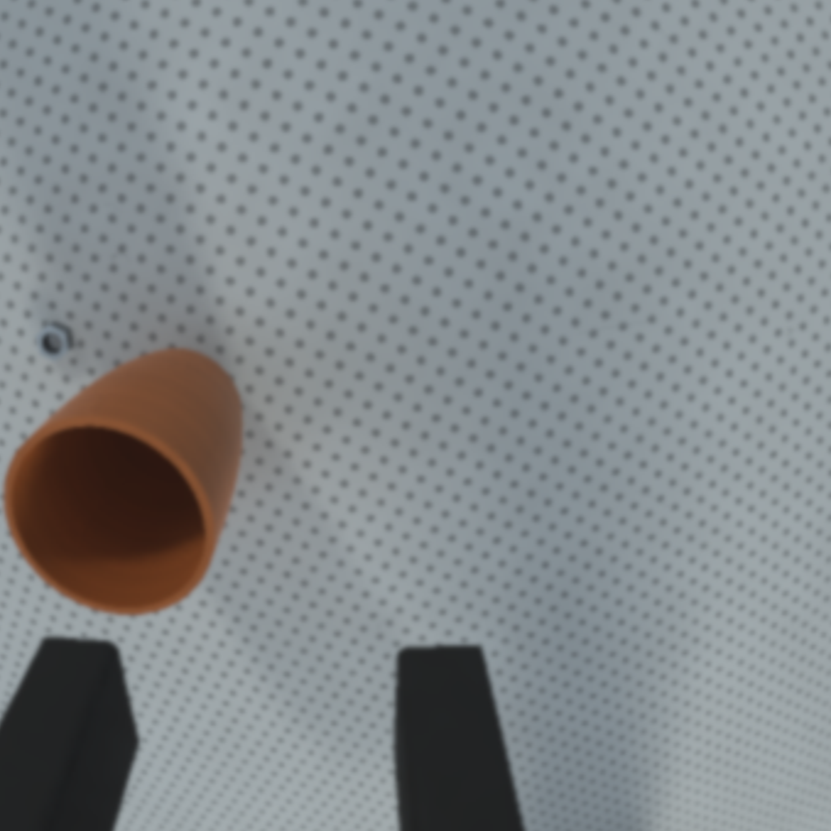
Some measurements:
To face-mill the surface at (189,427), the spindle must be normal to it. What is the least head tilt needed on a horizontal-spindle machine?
about 1 degree

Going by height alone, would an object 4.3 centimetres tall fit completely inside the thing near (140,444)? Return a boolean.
true

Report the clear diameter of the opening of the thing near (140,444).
about 5.9 centimetres

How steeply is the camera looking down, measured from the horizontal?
about 68 degrees

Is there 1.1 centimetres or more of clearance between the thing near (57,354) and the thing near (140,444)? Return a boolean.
true

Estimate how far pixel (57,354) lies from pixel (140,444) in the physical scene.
about 4.9 centimetres

